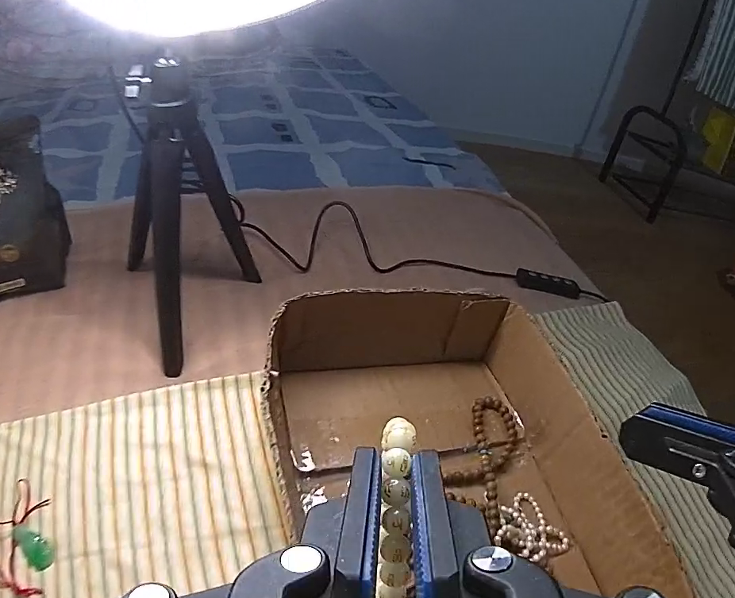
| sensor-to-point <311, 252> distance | 44.1 cm |
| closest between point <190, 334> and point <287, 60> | Point <190, 334> |
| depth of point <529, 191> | 155.8 cm |
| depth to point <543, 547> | 23.6 cm |
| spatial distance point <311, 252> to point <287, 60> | 92.0 cm |
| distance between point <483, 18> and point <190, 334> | 163.5 cm |
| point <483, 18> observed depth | 150.3 cm |
